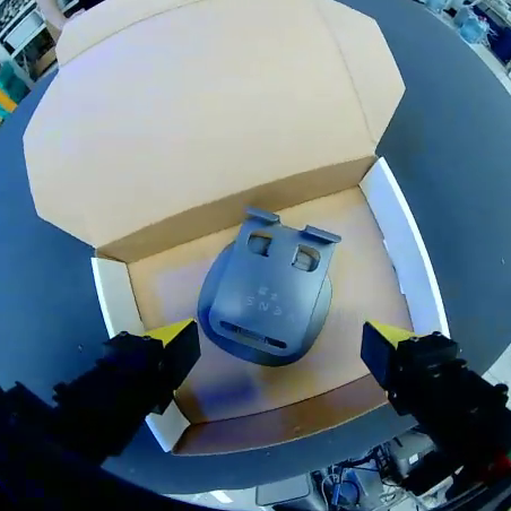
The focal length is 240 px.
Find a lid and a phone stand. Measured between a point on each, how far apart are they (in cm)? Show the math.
Lid: pixel (200, 97), depth ~ 10.4 cm
Phone stand: pixel (266, 294), depth ~ 13.0 cm
Gap in the image plane ~ 11.0 cm
Depth gap = 13.0 - 10.4 = 2.6 cm
Total distance = sqrt(gap in the image plane**2 + depth gap**2) = sqrt(11.0**2 + 2.6**2) = 11.3 cm
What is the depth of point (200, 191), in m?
0.118
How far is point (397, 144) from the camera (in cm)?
18.0
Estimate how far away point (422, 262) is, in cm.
11.9
